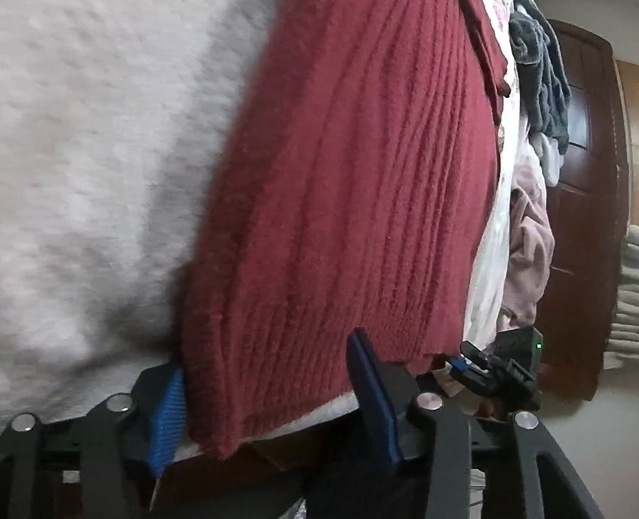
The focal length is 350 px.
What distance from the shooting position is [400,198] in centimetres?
19.3

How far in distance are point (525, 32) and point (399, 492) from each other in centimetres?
101.7

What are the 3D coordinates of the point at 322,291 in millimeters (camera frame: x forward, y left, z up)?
(141, -1, -13)

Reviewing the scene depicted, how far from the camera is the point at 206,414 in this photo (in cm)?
9.5

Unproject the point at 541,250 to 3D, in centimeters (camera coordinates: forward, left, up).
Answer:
(83.3, -63.5, 2.0)

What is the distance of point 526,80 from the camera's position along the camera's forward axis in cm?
77.2

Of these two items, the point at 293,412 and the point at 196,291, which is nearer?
the point at 196,291

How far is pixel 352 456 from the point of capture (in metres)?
0.38

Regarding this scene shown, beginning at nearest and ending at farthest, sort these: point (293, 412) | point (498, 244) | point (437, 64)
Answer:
1. point (293, 412)
2. point (437, 64)
3. point (498, 244)

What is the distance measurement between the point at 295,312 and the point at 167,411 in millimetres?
67

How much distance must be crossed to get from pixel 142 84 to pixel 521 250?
968 mm

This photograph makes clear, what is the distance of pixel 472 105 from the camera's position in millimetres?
312

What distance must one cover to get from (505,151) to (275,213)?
0.64m

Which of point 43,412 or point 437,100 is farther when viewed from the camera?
point 437,100

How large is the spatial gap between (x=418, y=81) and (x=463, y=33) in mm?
180

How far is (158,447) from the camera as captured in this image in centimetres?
6.2

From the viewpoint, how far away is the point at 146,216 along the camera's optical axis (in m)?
0.07

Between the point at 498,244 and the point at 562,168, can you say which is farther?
the point at 562,168

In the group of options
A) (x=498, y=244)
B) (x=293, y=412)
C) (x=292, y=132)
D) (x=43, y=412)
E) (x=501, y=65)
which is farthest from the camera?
(x=498, y=244)

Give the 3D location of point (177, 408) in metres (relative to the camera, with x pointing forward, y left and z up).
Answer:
(0.082, 0.038, -0.041)

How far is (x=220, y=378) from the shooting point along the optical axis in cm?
9.5

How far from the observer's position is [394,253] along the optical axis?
202 mm

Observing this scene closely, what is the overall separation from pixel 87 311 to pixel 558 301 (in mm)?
1449
